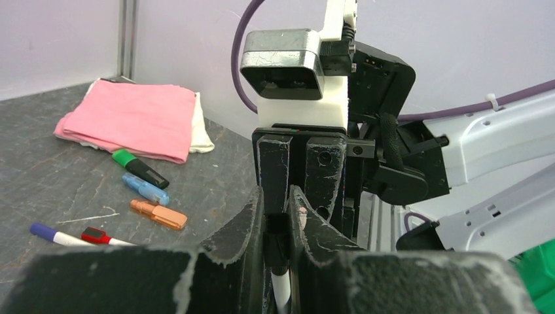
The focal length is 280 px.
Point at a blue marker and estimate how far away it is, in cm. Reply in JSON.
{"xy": [156, 195], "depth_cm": 41.2}
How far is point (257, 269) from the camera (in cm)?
7.9
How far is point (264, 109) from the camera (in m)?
0.184
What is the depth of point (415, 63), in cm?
53.6
